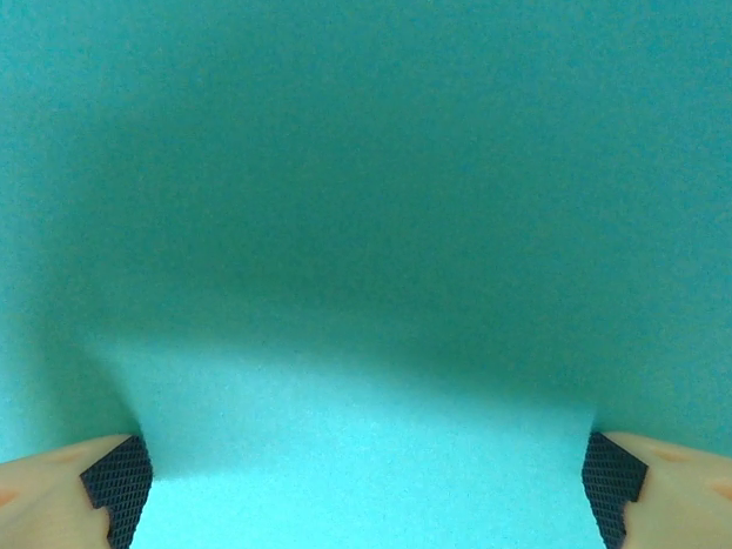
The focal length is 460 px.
> Tell me the distance from the camera to the surface at (x=122, y=92). A rough figure will do. Say it as you would aloud.
Seven centimetres
> From where this photo was taken, how far away is the green paper at (x=364, y=169)? A rough figure will do. Say it as you would aloud.
Seven centimetres
> The surface at (x=81, y=236): more than 5.1 centimetres from the lens or not? Reply YES or NO.
YES
> Distance of the surface at (x=516, y=201) from the lens? A rough figure will do. Say it as you would aloud.
Seven centimetres
> how far away is the surface at (x=324, y=79) from the camera in this shot
A rough figure will do. Say it as you would aloud.
Seven centimetres
> Check: the surface at (x=270, y=444) nearer than 4 centimetres to camera? Reply YES or NO.
NO
> What's the z-distance of the surface at (x=253, y=461) from the camera? A rough figure will do. Say it as you would aloud.
Nine centimetres
> What is the depth value of the surface at (x=29, y=359)? A rough figure will do. Say it as you would aloud.
Eight centimetres
